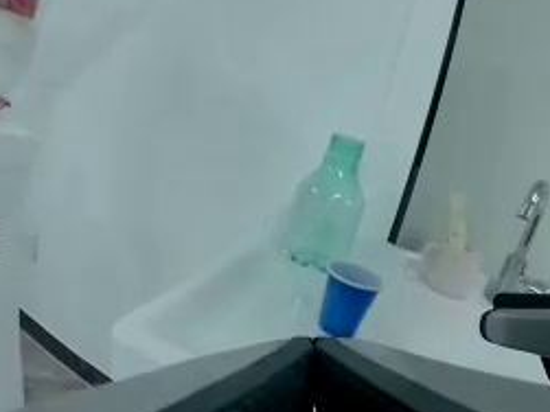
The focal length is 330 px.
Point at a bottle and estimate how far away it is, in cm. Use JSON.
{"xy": [325, 213], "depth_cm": 56.7}
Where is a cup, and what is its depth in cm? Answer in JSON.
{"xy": [349, 290], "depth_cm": 36.1}
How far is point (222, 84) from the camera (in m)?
0.773
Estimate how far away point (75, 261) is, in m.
0.899
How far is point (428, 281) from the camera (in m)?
0.605
